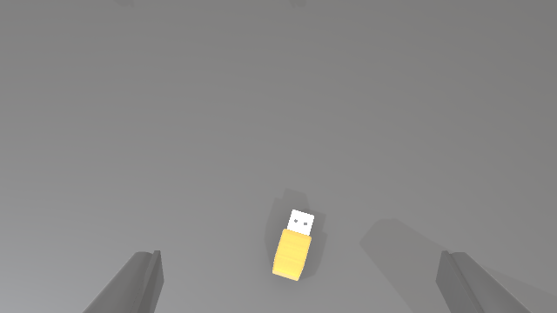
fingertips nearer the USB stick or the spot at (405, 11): The USB stick.
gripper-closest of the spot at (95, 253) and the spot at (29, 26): The spot at (95, 253).
